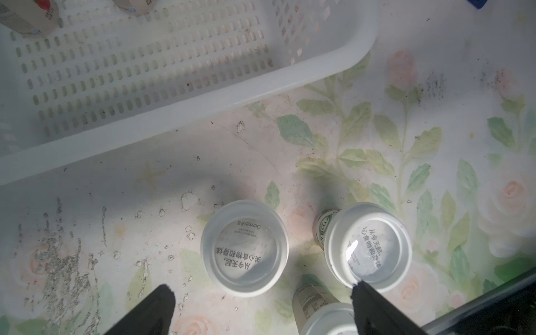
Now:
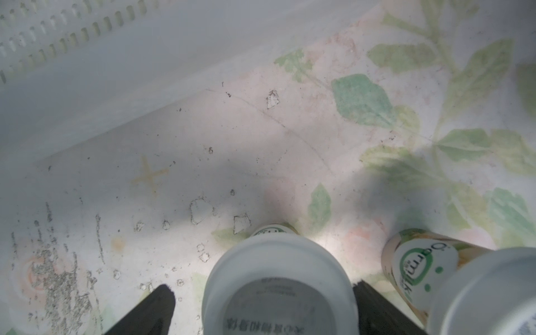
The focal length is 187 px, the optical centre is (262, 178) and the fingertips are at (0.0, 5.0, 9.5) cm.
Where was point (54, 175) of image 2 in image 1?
[69, 176]
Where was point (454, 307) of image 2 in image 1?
[333, 232]
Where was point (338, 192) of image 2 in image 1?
[283, 186]
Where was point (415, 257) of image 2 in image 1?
[325, 220]
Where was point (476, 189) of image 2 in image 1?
[362, 183]
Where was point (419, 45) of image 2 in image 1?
[324, 101]
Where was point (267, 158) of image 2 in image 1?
[237, 164]
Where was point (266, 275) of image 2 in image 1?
[240, 217]
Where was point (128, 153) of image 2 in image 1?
[135, 159]
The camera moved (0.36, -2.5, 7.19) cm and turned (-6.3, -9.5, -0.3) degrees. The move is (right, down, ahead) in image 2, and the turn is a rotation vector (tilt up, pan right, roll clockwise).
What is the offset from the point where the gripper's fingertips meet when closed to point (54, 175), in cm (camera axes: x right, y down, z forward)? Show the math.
Same point in image 1: (69, 176)
Lens distortion: small
Without the rotation = (69, 176) rotated by (6.3, 9.5, 0.3) degrees = (123, 156)
Disparity in x = 123 - 54 = 69 px
Pixels from centre = 123 - 262 = -139 px
Depth = (focal length * move right - pixels from centre * move ahead) / disparity = (187 * 0.36 - (-139) * 7.19) / 69 = (67.32 - (-999.41)) / 69 = 1066.73 / 69 = 15.5 cm
Right of the camera = (x - centre x) * depth / focal length = (54 - 262) * 15.5 / 187 = -17.2 cm
Down from the camera = (y - centre y) * depth / focal length = (175 - 178) * 15.5 / 187 = -0.2 cm
From the fingertips = (right, down, depth) - fingertips = (-17.2, -0.2, 15.5) - (0.0, 5.0, 9.5) = (-17.2, -5.2, 6.0) cm
Would closing now pinch that exact spot? no
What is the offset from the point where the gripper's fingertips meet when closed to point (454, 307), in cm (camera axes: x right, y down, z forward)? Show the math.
Same point in image 1: (333, 232)
Lens distortion: small
Without the rotation = (333, 232) rotated by (6.3, 9.5, 0.3) degrees = (368, 214)
Disparity in y = 214 - 307 = -93 px
Pixels from centre = 214 - 178 = 36 px
Depth = (focal length * move down - pixels from centre * move ahead) / disparity = (187 * (-2.5) - 36 * 7.19) / (-93) = (-467.5 - 258.84) / (-93) = -726.34 / (-93) = 7.8 cm
Right of the camera ≈ 8.1 cm
Down from the camera ≈ 5.0 cm
From the fingertips = (right, down, depth) - fingertips = (8.1, 5.0, 7.8) - (0.0, 5.0, 9.5) = (8.1, 0.0, -1.7) cm
Would closing now pinch that exact spot? no
